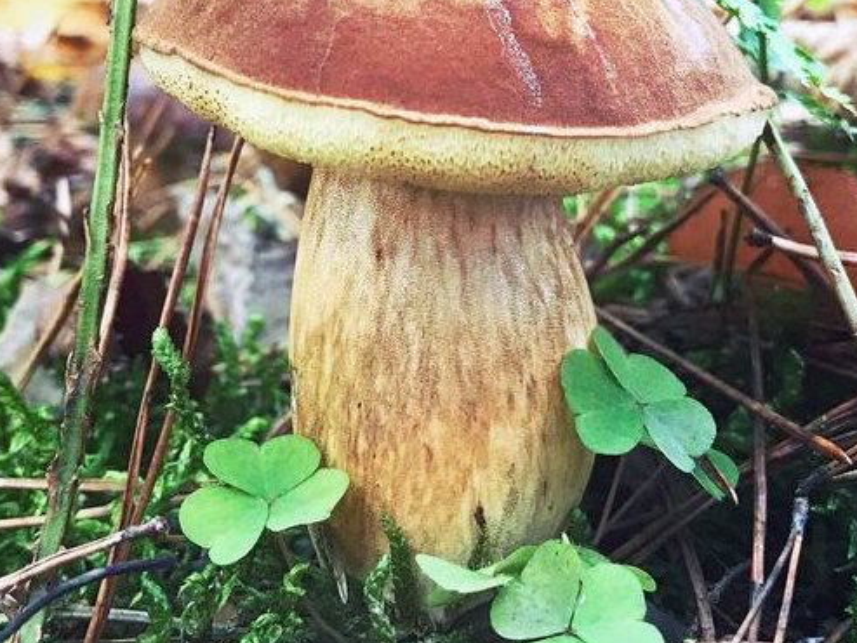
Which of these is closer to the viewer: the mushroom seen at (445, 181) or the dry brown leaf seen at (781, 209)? The mushroom
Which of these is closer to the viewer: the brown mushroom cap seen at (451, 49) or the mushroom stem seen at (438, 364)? The brown mushroom cap
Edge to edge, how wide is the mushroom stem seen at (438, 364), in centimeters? Approximately 4.6 centimeters
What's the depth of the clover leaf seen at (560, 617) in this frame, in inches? Approximately 6.8 inches
